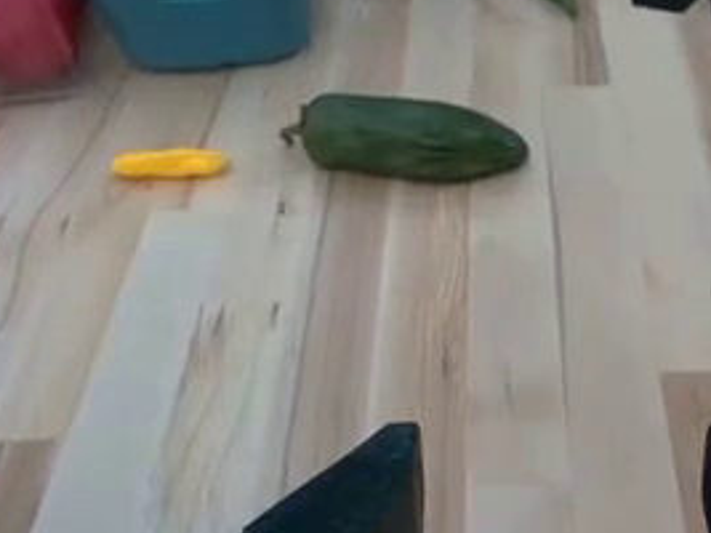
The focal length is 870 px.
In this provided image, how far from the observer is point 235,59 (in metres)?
0.58

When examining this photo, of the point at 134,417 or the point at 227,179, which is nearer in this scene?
the point at 134,417

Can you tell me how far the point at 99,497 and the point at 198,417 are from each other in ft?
0.17

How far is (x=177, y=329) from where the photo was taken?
1.412 ft

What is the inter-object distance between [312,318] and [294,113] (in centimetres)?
17.1

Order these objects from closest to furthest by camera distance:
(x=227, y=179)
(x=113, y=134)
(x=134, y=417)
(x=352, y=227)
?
(x=134, y=417), (x=352, y=227), (x=227, y=179), (x=113, y=134)

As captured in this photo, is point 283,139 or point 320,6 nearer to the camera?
point 283,139

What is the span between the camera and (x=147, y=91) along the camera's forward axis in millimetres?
579

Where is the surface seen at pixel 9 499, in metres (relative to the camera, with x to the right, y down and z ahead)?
(-0.141, 0.097, 0.375)

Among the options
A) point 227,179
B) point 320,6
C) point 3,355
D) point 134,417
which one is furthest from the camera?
point 320,6

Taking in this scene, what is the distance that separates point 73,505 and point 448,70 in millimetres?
341

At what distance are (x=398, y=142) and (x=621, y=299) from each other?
0.495 feet

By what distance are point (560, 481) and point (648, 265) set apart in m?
0.13

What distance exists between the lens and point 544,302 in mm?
411

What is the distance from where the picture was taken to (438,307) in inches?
16.45

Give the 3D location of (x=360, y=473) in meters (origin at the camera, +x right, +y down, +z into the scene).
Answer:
(0.001, 0.022, 0.090)

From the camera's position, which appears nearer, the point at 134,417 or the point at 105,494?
the point at 105,494

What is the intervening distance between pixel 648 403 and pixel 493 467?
7.5 cm

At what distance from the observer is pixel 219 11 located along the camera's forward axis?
550 mm

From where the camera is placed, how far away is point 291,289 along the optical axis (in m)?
0.44

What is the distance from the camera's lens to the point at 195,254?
1.529 feet

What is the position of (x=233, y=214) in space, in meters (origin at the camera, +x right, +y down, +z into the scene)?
(-0.064, -0.027, 0.485)

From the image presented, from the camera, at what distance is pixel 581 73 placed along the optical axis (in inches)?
21.35
